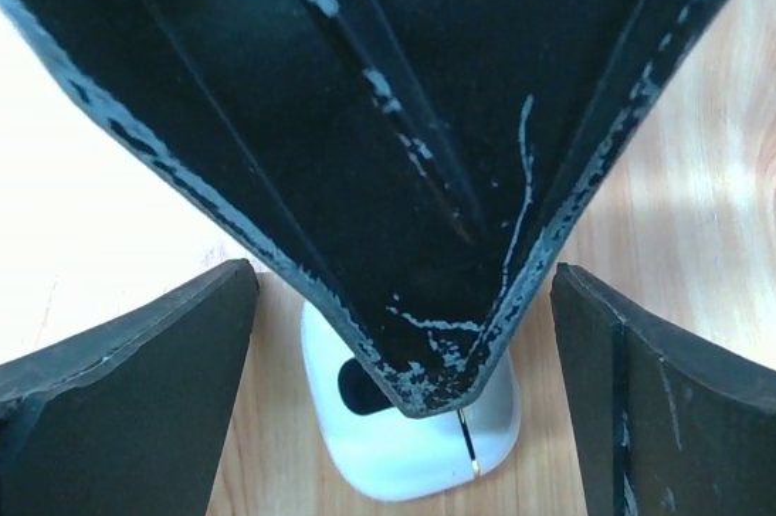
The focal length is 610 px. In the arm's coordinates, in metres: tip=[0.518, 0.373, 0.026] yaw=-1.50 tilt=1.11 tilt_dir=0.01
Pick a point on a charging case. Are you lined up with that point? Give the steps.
Charging case: at (396, 458)
Going straight down, the gripper lands at: (399, 281)
Gap right in the image ≈ -0.001 m
Gap up in the image ≈ -0.038 m
Image right, in the arm's axes = (cos(yaw), sin(yaw)) = (cos(-1.50), sin(-1.50)) = (0.071, -0.997)
Image up, in the arm's axes = (-sin(yaw), cos(yaw)) = (0.997, 0.071)
Move = gap right × image right + gap up × image up = -0.001 × (0.071, -0.997) + (-0.038) × (0.997, 0.071) = (-0.038, -0.002) m
New position = tip + move = (0.518, 0.373) + (-0.038, -0.002) = (0.480, 0.371) m
Length of the move = √((-0.038)² + (-0.002)²) = 0.038 m
Lined up (within 0.02 m)? 0.038 ≥ 0.02, so no
